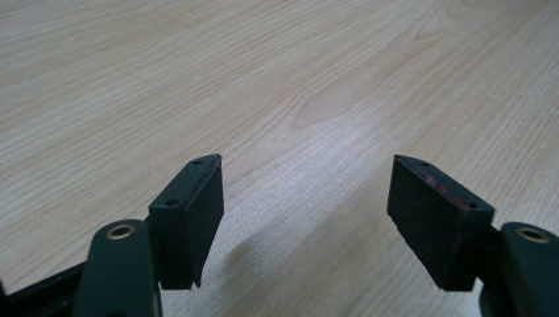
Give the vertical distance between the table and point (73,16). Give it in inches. Approx. 0.0 inches
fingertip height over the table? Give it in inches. Approx. 0.8 inches
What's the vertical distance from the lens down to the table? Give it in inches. Approx. 4.5 inches
